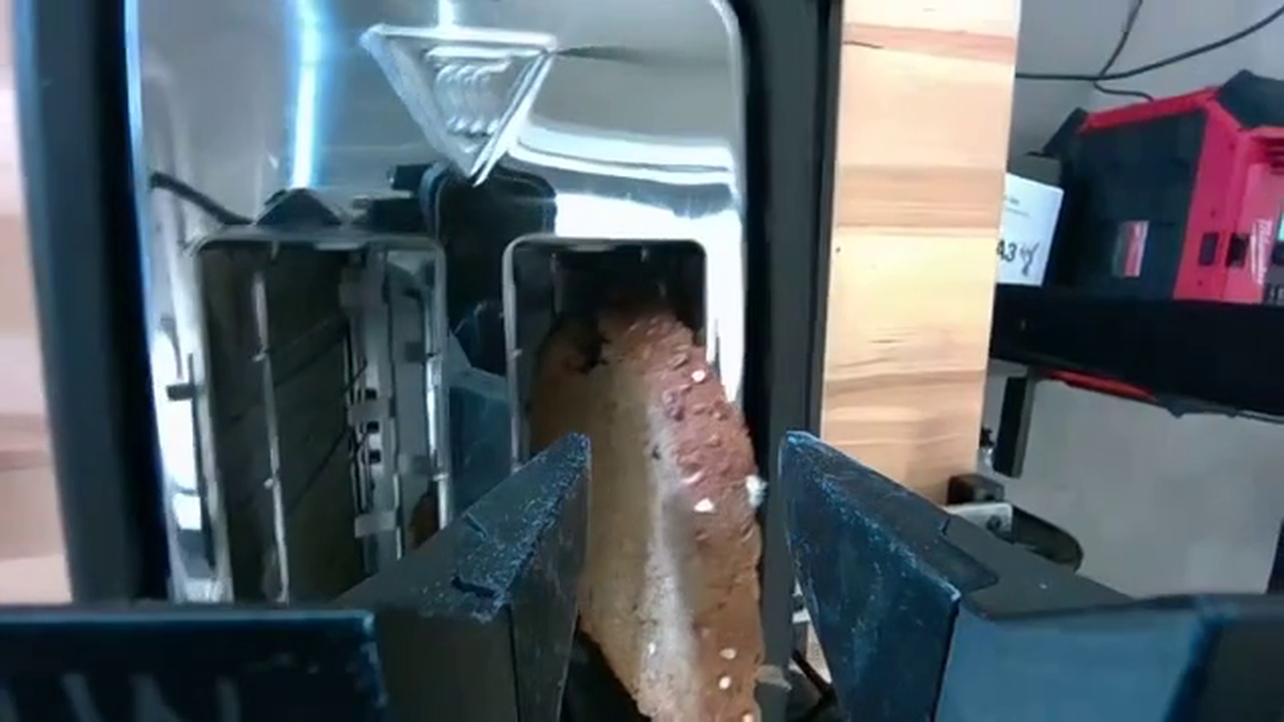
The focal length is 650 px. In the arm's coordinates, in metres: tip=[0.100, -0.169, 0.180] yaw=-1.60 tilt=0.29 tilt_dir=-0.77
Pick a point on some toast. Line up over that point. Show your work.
Toast: pixel (673, 482)
Going straight down, the gripper lands at: (702, 472)
Error right in the image ~ -0.004 m
Error up in the image ~ -0.001 m
Image right, in the arm's axes = (cos(yaw), sin(yaw)) = (cos(-1.60), sin(-1.60)) = (-0.029, -1.000)
Image up, in the arm's axes = (-sin(yaw), cos(yaw)) = (1.000, -0.029)
Move = error right * image right + error up * image up = -0.004 * (-0.029, -1.000) + (-0.001) * (1.000, -0.029) = (-0.001, 0.004) m
Goal = tip + move = (0.100, -0.169) + (-0.001, 0.004) = (0.099, -0.165) m
Distance to move = sqrt((-0.001)**2 + 0.004**2) = 0.004 m
Lined up before the move (within 0.02 m)? 0.004 < 0.02, so yes
